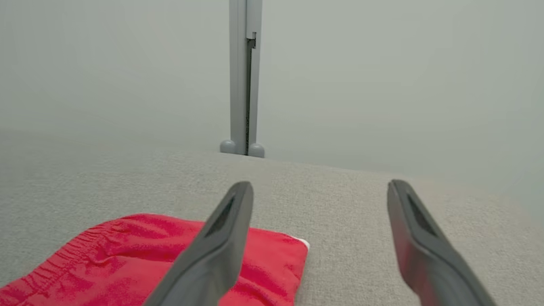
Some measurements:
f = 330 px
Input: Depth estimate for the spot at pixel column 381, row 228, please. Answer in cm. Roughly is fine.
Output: around 36cm
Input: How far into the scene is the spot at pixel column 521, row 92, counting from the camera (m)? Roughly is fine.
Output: around 0.69m
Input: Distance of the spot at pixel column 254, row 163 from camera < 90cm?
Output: yes
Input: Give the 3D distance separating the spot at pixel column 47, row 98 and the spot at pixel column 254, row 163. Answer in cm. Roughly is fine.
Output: around 67cm
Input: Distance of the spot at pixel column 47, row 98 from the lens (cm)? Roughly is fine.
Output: around 87cm
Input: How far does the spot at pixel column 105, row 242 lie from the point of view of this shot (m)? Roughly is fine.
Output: around 0.26m
